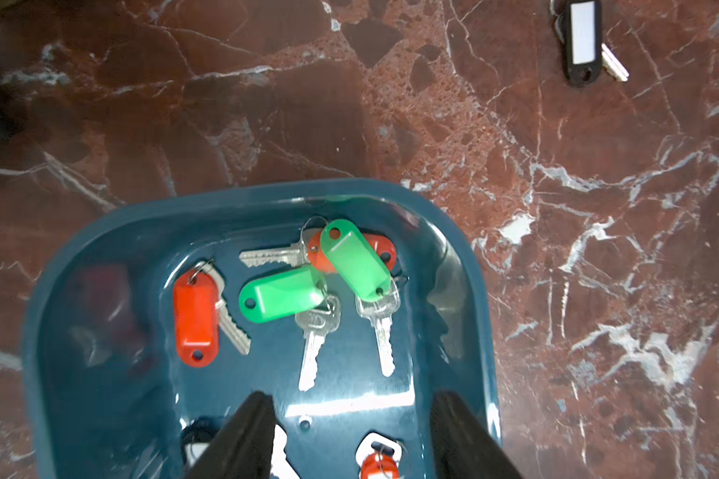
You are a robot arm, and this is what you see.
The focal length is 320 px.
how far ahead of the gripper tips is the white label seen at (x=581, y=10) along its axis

Estimated 0.145 m.

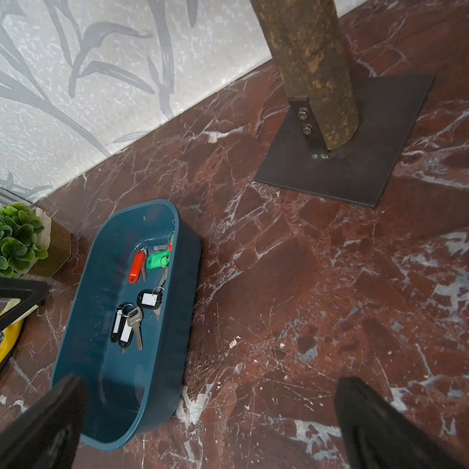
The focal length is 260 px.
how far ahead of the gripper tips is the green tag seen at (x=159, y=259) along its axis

Estimated 0.265 m.

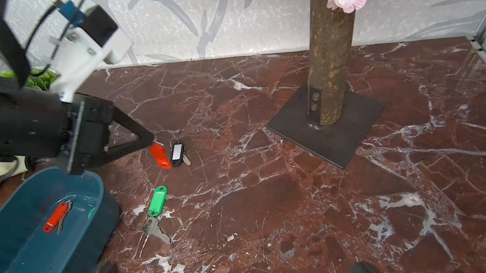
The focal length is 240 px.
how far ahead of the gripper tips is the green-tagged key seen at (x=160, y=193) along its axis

Estimated 0.248 m.

